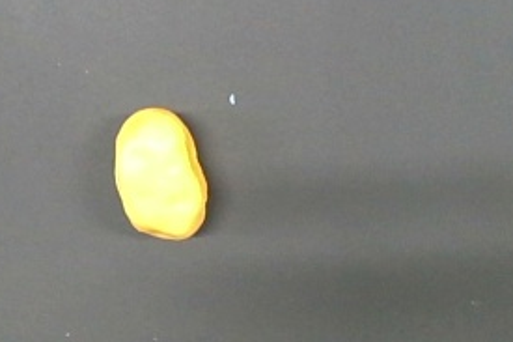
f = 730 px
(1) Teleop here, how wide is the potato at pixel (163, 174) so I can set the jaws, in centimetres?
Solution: 6.2 cm.
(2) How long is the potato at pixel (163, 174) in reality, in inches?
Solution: 3.6 in.
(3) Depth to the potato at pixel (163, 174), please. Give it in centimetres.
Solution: 48.2 cm.
